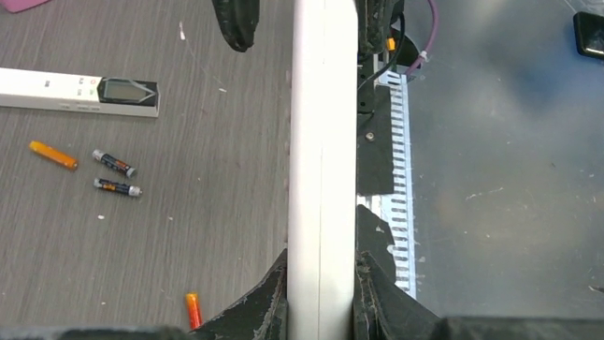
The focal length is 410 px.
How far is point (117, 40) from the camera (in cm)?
44.4
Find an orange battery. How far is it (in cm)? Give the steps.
Location: (38, 147)
Edges: (30, 143), (77, 166)
Apparent size = √((77 - 30)² + (166 - 143)²) = 52 px
Actual size ≈ 4.7 cm
Depth = focal length × actual size / apparent size = 410 × 4.7 / 52 = 37.1 cm
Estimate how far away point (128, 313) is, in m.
0.360
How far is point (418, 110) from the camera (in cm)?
51.6
